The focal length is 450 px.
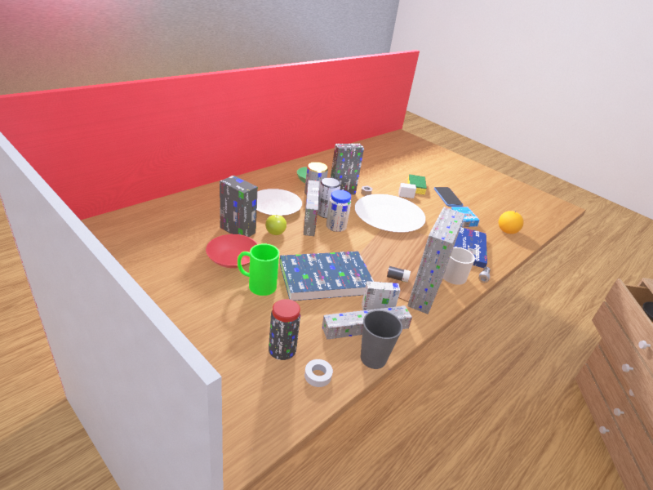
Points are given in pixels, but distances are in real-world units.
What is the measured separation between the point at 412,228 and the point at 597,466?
115.7 centimetres

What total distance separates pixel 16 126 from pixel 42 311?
54.4 centimetres

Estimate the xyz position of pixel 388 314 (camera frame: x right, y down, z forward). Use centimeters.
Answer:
(14.0, 15.6, 101.6)

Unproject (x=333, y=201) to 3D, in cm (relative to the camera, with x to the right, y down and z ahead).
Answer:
(2.2, -13.6, 140.9)

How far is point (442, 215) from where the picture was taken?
3.819ft

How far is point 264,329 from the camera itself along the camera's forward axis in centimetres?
108.0

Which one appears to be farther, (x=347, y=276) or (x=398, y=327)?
(x=347, y=276)

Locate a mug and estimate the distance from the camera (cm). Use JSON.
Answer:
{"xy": [261, 269], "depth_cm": 112.6}

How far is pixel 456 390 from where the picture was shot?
74.86 inches

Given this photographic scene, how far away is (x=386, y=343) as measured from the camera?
96.0 centimetres

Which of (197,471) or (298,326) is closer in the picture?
(197,471)

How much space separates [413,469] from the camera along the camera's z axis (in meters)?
1.60

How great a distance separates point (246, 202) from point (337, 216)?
29.5 centimetres

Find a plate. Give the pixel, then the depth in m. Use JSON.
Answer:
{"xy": [277, 202], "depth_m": 1.566}

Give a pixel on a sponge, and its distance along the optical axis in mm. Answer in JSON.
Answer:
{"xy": [418, 183], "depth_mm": 1761}

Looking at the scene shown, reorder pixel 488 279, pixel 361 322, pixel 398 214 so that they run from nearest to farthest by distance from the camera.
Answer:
1. pixel 361 322
2. pixel 488 279
3. pixel 398 214

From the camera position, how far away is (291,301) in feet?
3.19

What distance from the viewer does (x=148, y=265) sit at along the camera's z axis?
47.97 inches

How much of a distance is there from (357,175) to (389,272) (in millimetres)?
493

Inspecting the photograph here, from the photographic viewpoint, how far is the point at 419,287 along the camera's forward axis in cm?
116.0

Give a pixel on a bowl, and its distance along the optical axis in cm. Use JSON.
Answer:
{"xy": [229, 250], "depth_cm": 130.9}
